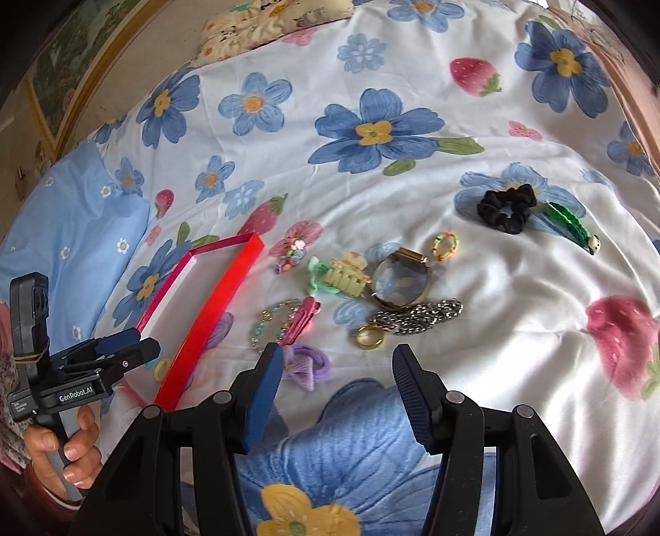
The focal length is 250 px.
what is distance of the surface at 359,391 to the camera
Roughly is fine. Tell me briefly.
The depth is 17 cm.
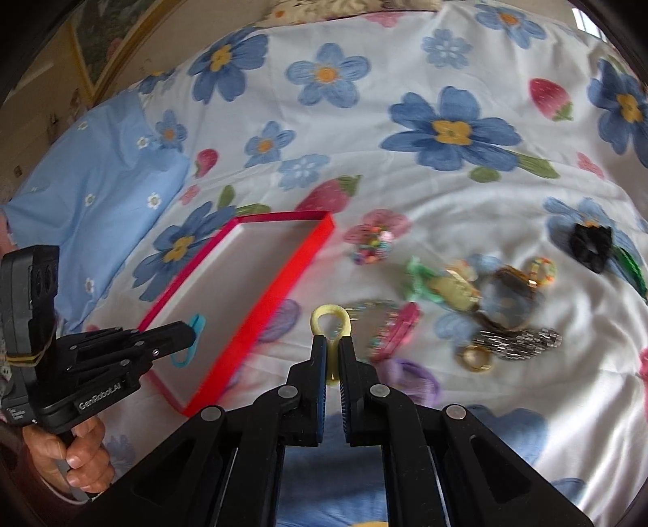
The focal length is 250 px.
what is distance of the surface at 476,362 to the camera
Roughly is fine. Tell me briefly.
The depth is 16 cm.
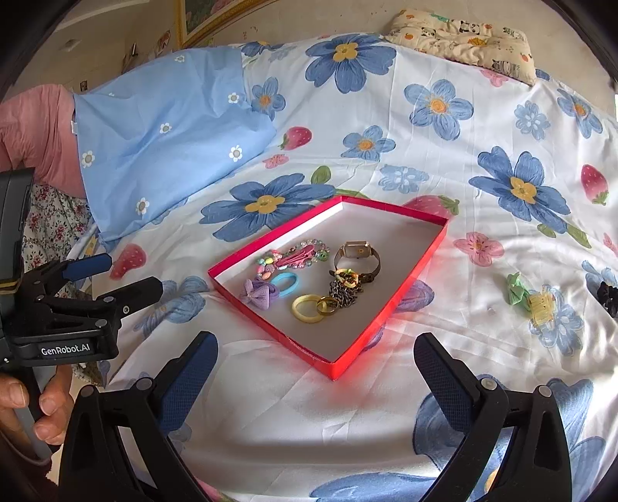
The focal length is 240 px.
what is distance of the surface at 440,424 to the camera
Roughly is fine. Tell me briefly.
The depth is 12 cm.
